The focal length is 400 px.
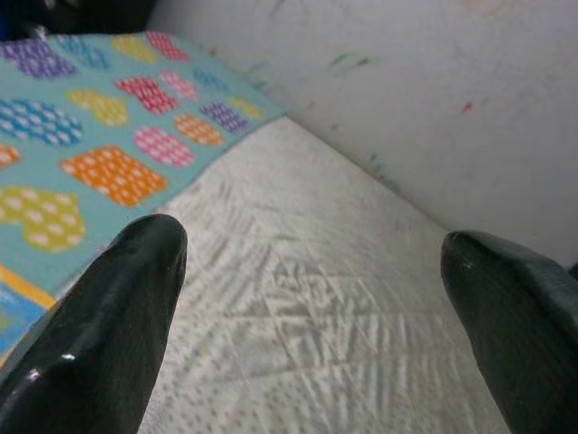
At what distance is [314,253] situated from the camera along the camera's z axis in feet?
2.721

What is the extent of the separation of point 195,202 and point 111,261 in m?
0.681

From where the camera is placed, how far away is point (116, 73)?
0.929 metres

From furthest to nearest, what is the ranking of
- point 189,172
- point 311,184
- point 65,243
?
point 311,184 > point 189,172 > point 65,243

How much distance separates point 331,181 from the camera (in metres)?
1.189

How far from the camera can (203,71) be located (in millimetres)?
1235

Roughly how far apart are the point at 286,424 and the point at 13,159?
0.521 metres

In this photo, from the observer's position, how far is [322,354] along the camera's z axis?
0.618 meters

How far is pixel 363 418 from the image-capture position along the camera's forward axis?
1.849ft

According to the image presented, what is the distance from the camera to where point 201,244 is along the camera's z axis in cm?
65.8

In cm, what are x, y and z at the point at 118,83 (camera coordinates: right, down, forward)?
(-38.4, -29.9, 90.1)

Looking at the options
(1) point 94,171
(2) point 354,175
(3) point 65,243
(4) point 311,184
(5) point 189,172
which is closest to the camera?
(3) point 65,243

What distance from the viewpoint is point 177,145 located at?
2.784 ft

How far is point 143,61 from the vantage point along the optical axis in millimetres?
1049

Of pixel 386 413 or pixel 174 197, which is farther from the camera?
pixel 174 197

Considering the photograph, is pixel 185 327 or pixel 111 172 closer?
pixel 185 327

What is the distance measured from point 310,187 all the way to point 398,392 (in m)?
0.572

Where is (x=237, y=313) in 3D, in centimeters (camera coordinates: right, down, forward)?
(-7.5, 14.1, 58.6)

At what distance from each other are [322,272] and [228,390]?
0.354 metres

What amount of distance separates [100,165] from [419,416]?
25.85 inches

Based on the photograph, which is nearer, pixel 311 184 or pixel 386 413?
pixel 386 413

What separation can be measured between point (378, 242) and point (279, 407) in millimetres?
616

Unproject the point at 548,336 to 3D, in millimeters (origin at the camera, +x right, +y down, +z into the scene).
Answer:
(41, 19, 63)
